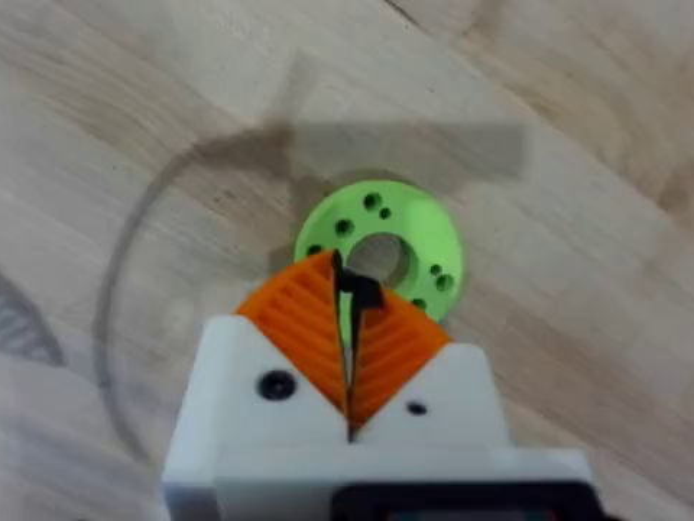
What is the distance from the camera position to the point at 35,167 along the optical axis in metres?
0.25

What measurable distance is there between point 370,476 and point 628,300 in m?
0.26

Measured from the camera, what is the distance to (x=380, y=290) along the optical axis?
185 millimetres

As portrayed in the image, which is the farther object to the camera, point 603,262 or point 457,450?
point 603,262

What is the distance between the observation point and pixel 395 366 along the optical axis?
163 millimetres

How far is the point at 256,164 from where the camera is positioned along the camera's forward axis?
268 millimetres

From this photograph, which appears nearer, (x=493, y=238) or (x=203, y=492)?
(x=203, y=492)

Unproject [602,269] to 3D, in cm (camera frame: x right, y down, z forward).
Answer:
(14.6, 0.5, 30.5)

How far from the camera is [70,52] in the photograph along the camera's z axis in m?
0.25

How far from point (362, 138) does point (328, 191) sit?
0.03 m

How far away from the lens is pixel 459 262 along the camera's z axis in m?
0.27

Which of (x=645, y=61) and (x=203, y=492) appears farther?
(x=645, y=61)

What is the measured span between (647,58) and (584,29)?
3.9 cm

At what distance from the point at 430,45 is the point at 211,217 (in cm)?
14.1

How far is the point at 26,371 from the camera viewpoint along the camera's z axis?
0.898 ft

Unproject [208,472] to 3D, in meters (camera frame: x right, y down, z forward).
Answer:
(-0.030, 0.047, 0.116)

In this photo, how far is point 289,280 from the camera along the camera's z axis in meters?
0.18
